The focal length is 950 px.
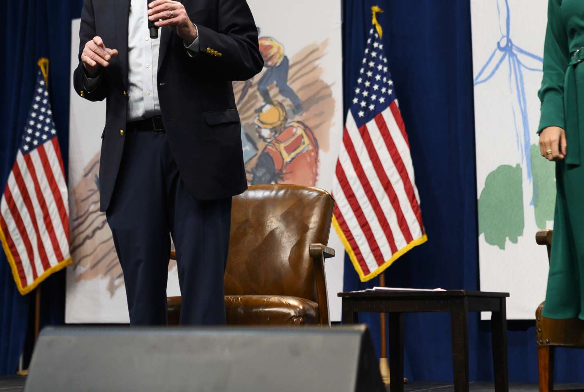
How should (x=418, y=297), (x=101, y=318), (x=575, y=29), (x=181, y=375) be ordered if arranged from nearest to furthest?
(x=181, y=375) < (x=575, y=29) < (x=418, y=297) < (x=101, y=318)

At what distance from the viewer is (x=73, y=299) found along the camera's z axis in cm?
582

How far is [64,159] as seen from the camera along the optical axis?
6054mm

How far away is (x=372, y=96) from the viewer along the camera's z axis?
487 centimetres

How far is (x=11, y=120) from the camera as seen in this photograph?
6.27 m

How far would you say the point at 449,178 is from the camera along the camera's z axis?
491cm

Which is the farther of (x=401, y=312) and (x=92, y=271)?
(x=92, y=271)

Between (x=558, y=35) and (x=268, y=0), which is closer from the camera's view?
(x=558, y=35)

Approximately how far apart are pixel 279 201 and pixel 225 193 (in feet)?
3.87

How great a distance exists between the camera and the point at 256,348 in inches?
43.0

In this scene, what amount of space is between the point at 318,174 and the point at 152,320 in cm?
307

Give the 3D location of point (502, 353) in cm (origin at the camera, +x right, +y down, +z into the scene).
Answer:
(56, 42, 253)

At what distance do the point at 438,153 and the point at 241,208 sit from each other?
1895 mm

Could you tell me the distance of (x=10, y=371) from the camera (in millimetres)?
5996

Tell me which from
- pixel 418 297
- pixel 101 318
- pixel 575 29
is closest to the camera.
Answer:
pixel 575 29

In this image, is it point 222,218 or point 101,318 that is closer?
point 222,218

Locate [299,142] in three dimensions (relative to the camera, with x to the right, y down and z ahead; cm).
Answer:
(4, -29, 522)

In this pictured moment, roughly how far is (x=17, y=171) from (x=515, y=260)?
3056 mm

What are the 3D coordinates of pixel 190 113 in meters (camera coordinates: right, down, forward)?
(-0.23, -0.18, 2.15)

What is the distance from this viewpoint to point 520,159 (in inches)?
183

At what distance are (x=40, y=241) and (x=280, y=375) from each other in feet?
16.2

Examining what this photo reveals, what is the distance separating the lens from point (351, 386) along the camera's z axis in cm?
103

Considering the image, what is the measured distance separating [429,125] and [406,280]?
32.5 inches
